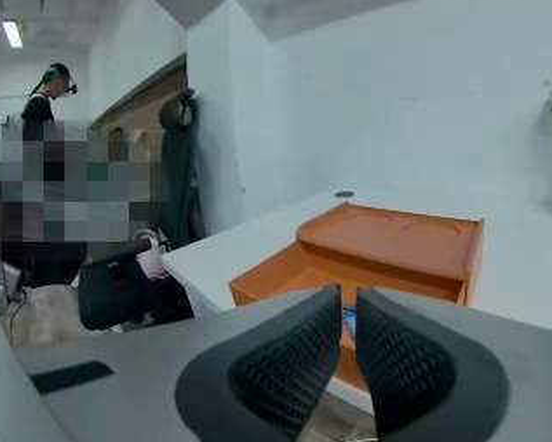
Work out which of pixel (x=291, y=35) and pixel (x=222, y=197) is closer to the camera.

pixel (x=291, y=35)

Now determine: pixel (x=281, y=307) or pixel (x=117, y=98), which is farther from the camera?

pixel (x=117, y=98)

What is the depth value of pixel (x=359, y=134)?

roughly 0.83 m

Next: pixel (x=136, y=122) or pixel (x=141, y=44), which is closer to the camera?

pixel (x=141, y=44)

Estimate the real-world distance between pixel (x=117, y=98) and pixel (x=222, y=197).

roughly 2.63 m

